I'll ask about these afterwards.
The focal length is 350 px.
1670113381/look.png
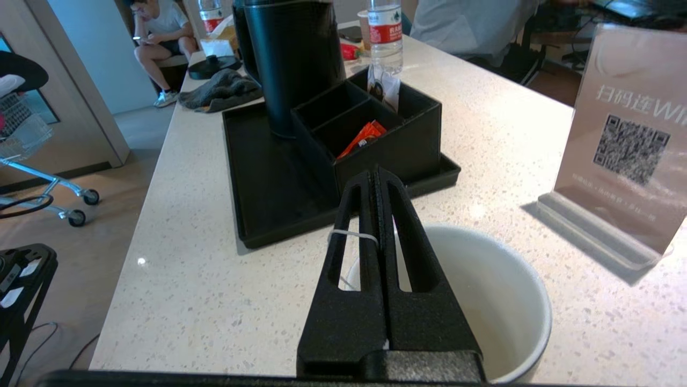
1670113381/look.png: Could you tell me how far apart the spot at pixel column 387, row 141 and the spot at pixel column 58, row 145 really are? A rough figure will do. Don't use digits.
two hundred sixty-five centimetres
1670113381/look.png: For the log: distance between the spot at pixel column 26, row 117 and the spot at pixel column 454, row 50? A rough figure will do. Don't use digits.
one hundred ninety-five centimetres
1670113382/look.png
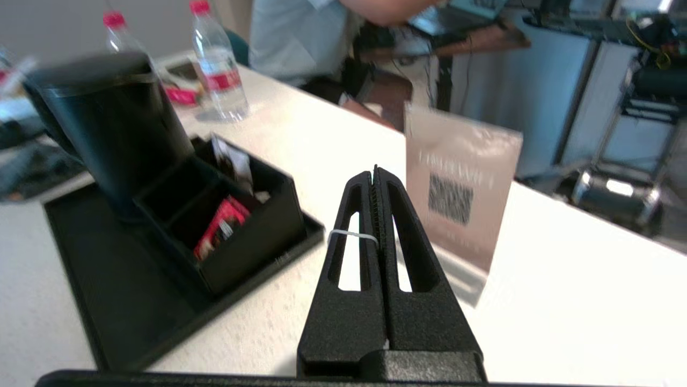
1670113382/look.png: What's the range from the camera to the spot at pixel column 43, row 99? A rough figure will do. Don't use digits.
thirty-eight centimetres
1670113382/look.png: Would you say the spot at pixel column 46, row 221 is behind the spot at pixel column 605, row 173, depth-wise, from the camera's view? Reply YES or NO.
NO
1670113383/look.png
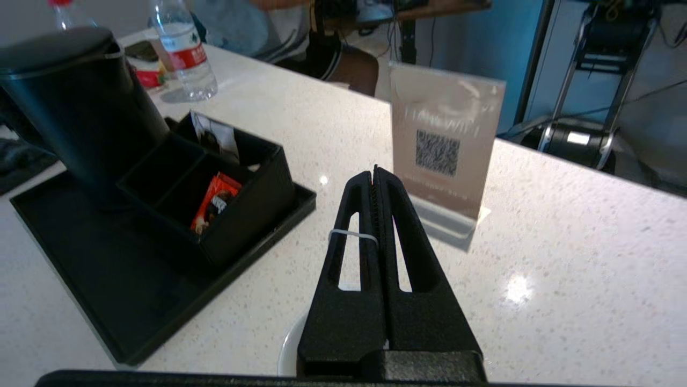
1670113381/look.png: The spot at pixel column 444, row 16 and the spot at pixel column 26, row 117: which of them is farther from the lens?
the spot at pixel column 26, row 117
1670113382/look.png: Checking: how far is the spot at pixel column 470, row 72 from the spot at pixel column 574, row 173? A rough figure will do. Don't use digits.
sixty-one centimetres
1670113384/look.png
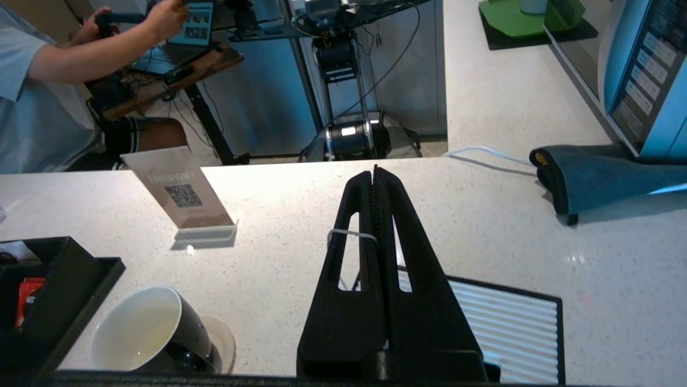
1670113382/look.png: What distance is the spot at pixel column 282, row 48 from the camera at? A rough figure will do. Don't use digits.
one hundred nine centimetres
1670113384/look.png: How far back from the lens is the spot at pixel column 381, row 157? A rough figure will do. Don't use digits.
one hundred forty-six centimetres
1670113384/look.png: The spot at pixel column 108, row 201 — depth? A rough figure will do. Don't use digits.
sixty-seven centimetres
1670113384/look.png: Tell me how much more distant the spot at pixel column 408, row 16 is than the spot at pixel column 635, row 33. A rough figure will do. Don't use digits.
ninety-five centimetres
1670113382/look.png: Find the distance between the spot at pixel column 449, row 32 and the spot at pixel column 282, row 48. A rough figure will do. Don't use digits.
fifty-two centimetres
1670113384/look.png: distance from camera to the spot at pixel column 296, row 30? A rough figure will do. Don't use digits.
one hundred twenty-six centimetres
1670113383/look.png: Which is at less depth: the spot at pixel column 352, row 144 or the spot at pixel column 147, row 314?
the spot at pixel column 147, row 314
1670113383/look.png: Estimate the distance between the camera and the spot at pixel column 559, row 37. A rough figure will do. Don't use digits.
one hundred twenty-seven centimetres
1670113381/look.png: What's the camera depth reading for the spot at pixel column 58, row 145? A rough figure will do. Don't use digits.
two hundred eighteen centimetres
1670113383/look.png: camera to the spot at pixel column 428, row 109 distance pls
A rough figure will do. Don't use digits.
thirty centimetres
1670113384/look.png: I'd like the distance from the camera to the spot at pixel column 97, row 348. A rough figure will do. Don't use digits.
thirty-three centimetres
